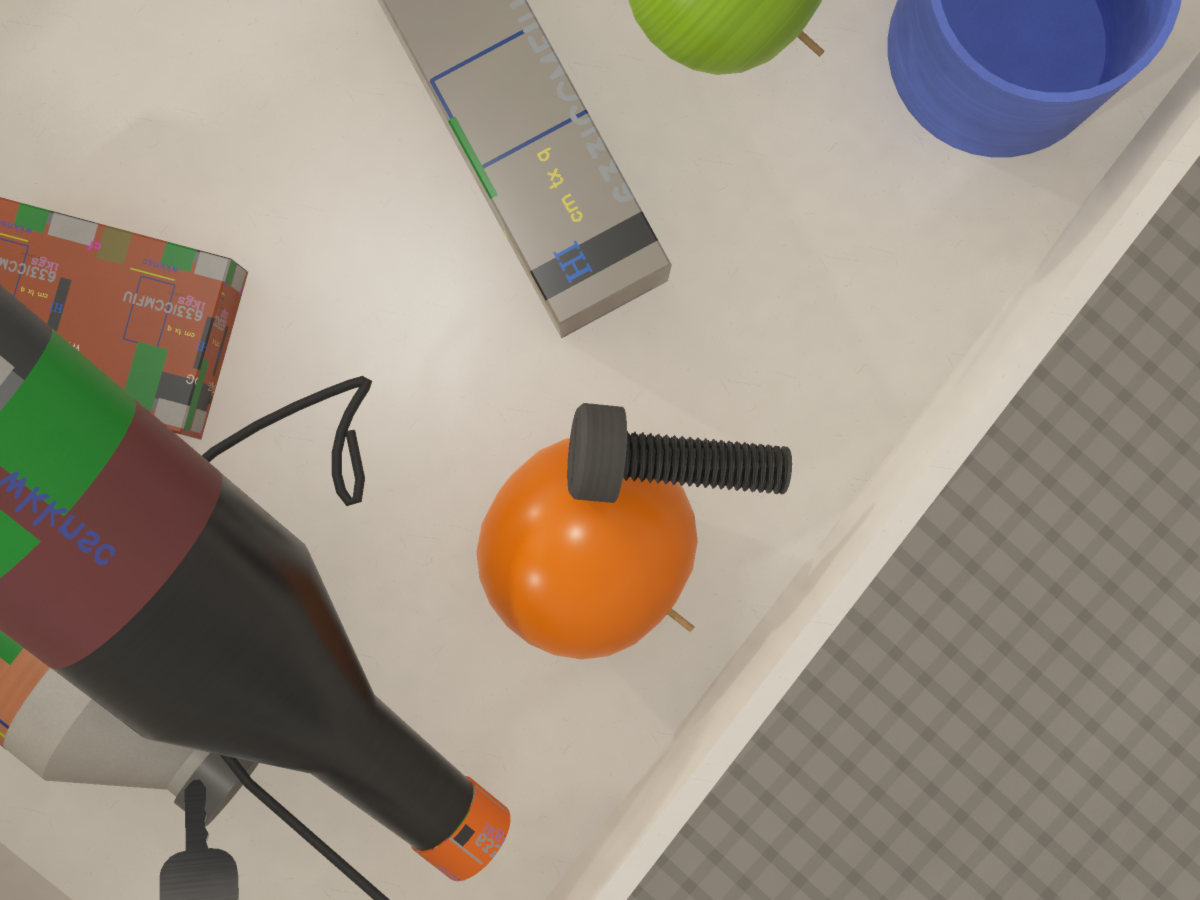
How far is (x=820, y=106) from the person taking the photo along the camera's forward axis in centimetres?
63.7

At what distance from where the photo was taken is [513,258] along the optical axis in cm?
63.4

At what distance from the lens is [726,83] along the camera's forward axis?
63.8 centimetres

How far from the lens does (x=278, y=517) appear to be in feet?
2.064

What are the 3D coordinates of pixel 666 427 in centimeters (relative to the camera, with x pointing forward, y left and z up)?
(63.1, -2.4, 0.8)

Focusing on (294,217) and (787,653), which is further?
(294,217)

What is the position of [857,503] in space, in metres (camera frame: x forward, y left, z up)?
(0.611, -0.090, -0.019)

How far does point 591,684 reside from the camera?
0.626 m

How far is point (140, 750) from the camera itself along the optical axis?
0.569 metres

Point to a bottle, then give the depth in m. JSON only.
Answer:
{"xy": [195, 603], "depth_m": 0.498}

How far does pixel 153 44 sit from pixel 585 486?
24.6 centimetres

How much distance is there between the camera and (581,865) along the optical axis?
0.595 meters

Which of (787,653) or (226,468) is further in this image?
(226,468)

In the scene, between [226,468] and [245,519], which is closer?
[245,519]

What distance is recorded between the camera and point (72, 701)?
1.824ft

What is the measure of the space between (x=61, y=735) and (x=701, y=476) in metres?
0.220

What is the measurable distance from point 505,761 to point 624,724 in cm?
4.4

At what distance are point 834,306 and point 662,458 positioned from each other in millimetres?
123
